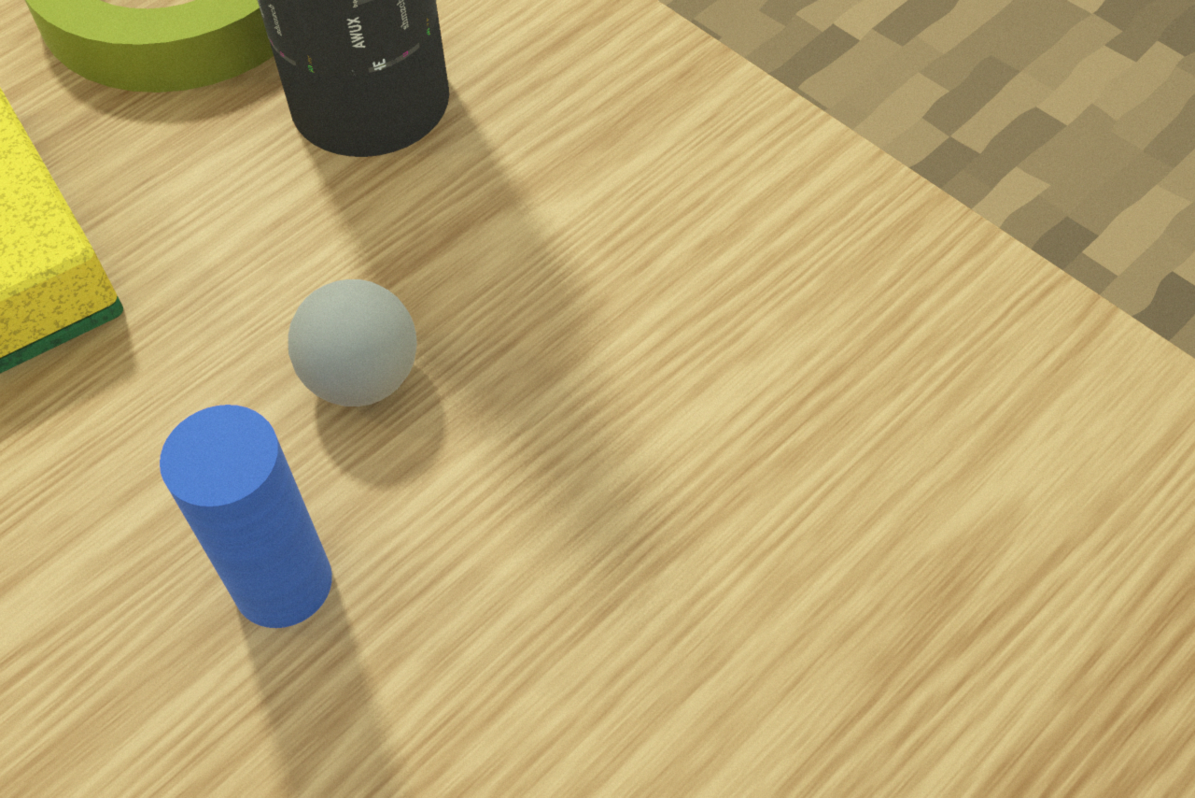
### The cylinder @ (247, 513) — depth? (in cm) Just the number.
34.1

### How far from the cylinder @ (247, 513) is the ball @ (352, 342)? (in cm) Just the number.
8.2

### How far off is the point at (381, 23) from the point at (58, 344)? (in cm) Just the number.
15.0

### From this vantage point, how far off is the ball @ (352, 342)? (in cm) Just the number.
40.8

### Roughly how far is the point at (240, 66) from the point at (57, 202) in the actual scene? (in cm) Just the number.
10.5

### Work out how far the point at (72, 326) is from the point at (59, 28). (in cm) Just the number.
12.6

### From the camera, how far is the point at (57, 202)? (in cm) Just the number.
44.3

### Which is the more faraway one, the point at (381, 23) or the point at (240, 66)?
point at (240, 66)

